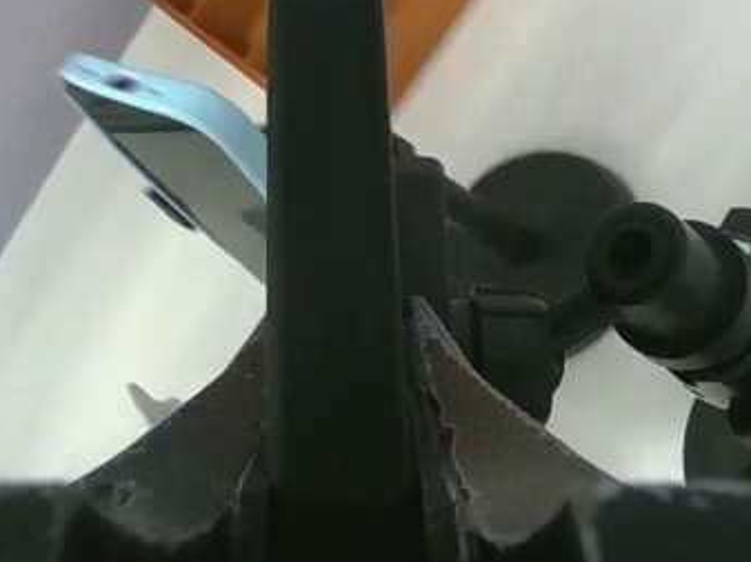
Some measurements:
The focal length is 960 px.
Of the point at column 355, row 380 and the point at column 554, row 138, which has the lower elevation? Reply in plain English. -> The point at column 554, row 138 is lower.
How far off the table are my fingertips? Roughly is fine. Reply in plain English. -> The drop is 31 centimetres.
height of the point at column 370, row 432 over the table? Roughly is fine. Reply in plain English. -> It's 35 centimetres up.
